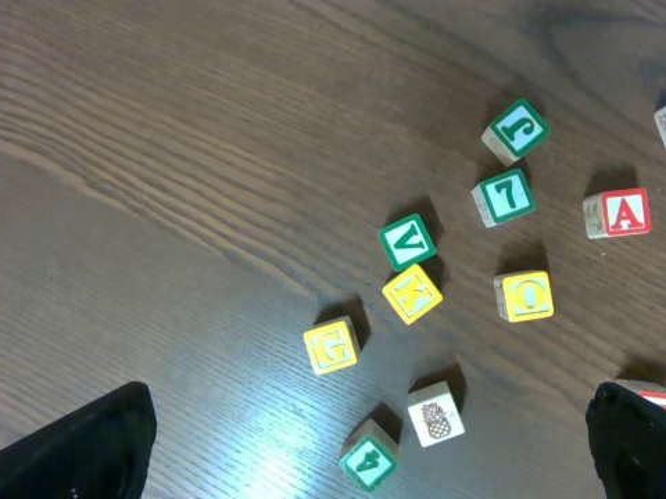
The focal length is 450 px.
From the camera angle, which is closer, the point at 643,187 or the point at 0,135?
the point at 643,187

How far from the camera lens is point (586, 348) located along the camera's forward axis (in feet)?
1.009

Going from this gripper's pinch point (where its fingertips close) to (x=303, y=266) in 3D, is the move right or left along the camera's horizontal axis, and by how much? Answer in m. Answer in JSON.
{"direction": "left", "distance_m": 0.028}

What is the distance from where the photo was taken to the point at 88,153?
14.35 inches

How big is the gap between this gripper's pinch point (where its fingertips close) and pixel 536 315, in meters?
0.229

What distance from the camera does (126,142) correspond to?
360 millimetres

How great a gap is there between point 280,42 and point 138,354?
26.1 cm

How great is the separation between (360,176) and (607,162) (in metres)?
0.179

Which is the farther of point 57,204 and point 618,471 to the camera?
point 57,204

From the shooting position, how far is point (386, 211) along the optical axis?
1.084 feet

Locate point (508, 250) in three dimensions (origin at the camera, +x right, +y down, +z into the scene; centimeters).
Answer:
(12.7, 0.1, 31.7)

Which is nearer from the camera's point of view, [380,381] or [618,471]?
[618,471]

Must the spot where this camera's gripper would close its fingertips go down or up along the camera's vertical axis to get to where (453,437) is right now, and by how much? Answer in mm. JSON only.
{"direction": "down", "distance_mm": 91}

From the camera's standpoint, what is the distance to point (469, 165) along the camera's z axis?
323 mm

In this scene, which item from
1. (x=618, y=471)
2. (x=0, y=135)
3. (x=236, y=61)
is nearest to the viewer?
(x=618, y=471)

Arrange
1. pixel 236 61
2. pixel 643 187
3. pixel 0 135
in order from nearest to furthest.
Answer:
pixel 643 187, pixel 236 61, pixel 0 135

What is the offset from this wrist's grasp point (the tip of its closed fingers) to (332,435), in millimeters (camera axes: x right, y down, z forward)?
(-6, 104, 237)

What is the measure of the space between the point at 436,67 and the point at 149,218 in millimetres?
245

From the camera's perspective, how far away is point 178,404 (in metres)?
0.349

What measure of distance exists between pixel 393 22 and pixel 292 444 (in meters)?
0.323

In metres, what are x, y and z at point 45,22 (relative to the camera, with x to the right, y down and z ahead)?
(-0.228, -0.180, 0.373)

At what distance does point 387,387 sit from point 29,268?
0.293m

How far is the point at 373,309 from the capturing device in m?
0.330

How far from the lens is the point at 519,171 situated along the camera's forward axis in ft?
0.945

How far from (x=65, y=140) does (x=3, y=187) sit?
63 mm

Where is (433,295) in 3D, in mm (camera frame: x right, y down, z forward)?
(67, 31, 294)

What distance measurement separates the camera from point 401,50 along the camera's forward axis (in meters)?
0.332
